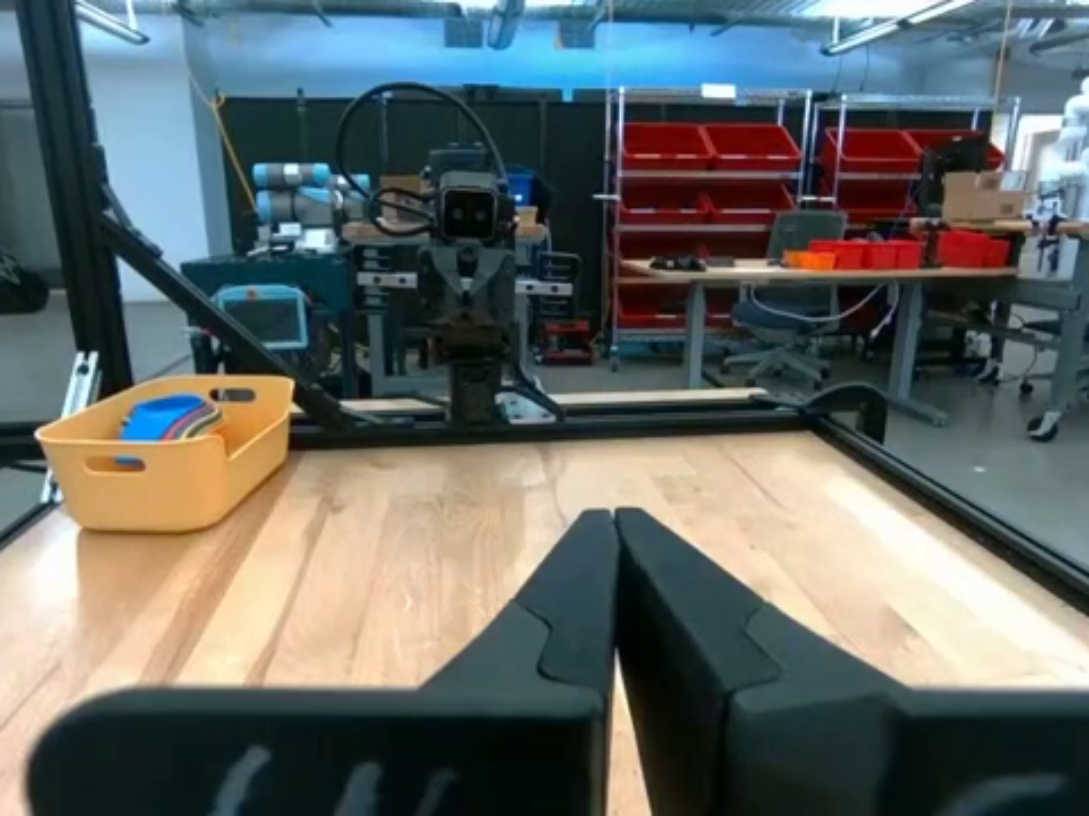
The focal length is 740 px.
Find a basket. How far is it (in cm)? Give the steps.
Pixel: (141, 486)
Edge pixels: (46, 454), (284, 454)
Size in pixels = 284 - 46 = 238 px
Physical size ≈ 18.5 cm
Depth = focal length * physical size / size in pixels = 740 * 18.5 / 238 = 57.5 cm
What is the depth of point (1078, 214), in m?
2.889
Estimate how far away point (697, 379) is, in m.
3.722
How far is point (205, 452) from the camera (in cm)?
53.9
